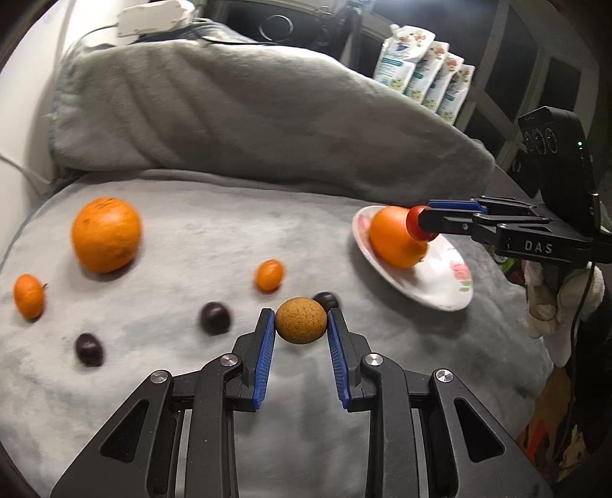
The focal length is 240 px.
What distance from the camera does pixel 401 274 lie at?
0.262 m

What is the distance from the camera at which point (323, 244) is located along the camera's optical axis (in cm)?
26.4

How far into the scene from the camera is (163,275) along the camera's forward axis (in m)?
0.177

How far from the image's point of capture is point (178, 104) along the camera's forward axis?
209mm

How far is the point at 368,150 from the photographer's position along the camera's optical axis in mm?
311

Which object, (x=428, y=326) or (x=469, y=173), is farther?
(x=469, y=173)

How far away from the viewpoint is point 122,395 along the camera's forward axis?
0.097m

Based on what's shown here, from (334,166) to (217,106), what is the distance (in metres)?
0.180

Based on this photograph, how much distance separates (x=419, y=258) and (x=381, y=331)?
98 mm

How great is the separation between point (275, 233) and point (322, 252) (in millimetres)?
56

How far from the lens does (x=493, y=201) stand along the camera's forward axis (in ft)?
0.513

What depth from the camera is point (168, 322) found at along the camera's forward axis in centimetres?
15.0

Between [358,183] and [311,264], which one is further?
[358,183]

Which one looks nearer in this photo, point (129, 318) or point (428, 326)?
point (129, 318)

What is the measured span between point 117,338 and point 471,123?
6.095ft

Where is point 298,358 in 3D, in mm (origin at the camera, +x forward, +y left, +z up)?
(161, 3, -76)

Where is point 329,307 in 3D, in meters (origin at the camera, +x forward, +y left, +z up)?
(0.182, -0.022, -0.041)

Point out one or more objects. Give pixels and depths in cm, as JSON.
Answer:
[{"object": "small tan round fruit", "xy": [301, 320], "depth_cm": 10.9}, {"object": "grey pillow", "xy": [249, 111], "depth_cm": 23.9}]
